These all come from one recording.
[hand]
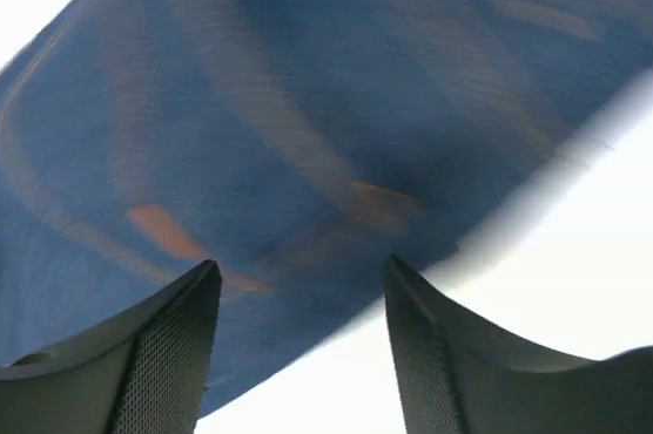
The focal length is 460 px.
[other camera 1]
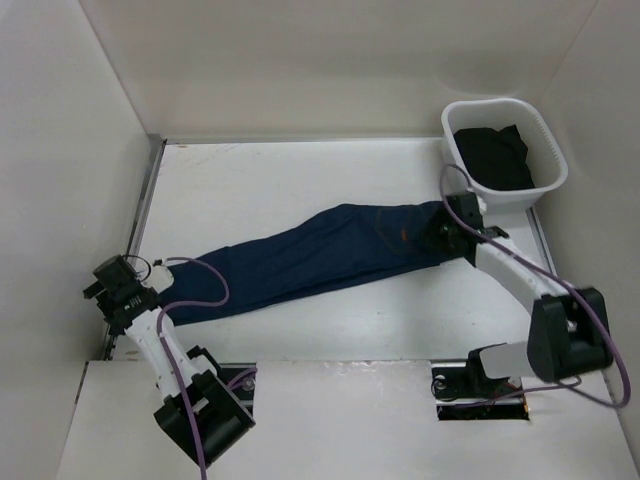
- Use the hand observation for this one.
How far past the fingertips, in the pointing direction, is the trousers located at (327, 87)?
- 71 millimeters.
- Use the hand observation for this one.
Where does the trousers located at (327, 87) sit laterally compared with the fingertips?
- 10 millimeters right.
